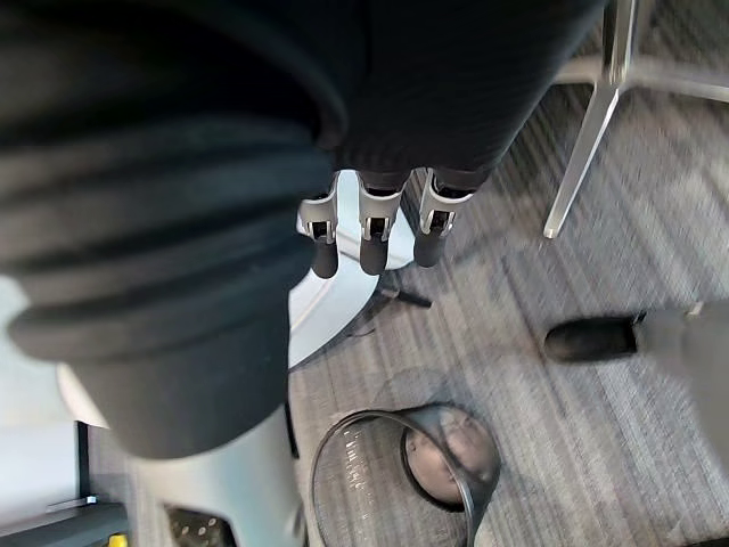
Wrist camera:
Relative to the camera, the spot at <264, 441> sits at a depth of 6.3 centimetres.
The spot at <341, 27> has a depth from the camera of 4.4 centimetres.
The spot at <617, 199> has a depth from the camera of 51.5 centimetres.
